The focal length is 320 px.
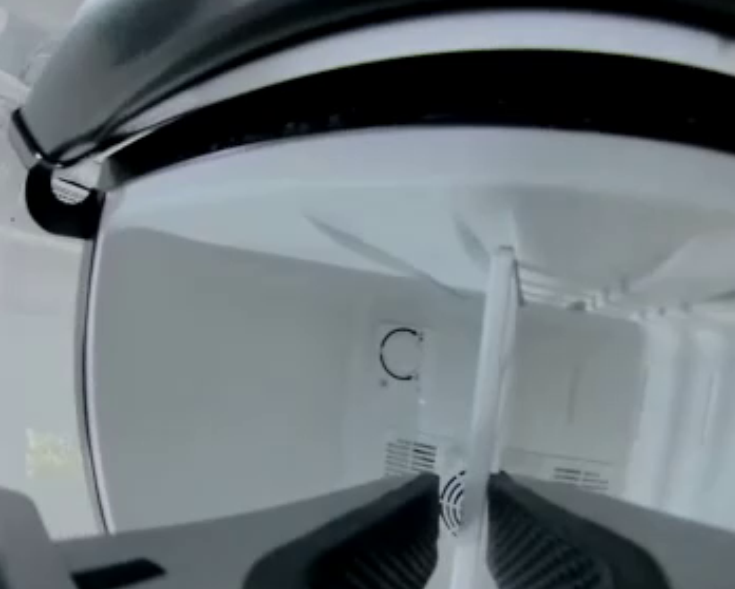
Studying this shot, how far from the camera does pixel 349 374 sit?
0.257 metres

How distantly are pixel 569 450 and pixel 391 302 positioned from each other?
17.7 centimetres

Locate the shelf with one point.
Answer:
(488, 385)

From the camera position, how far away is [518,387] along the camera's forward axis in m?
0.204

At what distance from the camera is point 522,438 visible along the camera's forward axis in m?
0.201

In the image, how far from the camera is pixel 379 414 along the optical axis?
0.244 metres

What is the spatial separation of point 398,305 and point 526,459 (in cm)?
15.5

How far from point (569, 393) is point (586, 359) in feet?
0.091

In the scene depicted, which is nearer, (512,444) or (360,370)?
(512,444)

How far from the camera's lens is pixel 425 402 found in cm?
22.9

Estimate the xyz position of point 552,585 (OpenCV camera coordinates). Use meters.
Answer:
(0.040, 0.074, 0.052)

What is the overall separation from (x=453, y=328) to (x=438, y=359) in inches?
1.03

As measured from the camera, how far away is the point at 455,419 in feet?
0.714

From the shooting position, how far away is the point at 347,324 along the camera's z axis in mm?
259

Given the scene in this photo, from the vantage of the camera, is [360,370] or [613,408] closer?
[613,408]

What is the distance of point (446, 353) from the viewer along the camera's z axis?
22.6cm

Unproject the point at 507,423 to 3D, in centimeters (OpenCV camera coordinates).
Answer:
(9.9, 9.6, 20.6)
